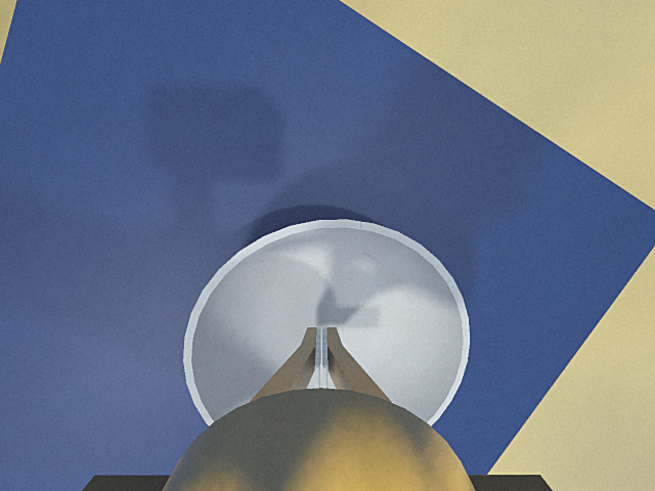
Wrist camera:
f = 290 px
how much distance between gripper fingers and the bowl at (330, 287)
Use m.
0.024 m
The point at (599, 409): nearer than 0.09 m to the end effector's fingertips? Answer yes or no.
no
Does aligning the hand with the point at (435, 179) involve moving right? Answer yes or no.
yes
how to center the jaws on the point at (367, 172)? left or right, up or down, how much
Use m.
right: 0.022 m / up: 0.078 m
Along the approach direction, how far must the gripper still advance to reach the point at (367, 172) (m)?
0.011 m
Checking: how far is the point at (435, 179) from my camera right now (m)?
0.143 m
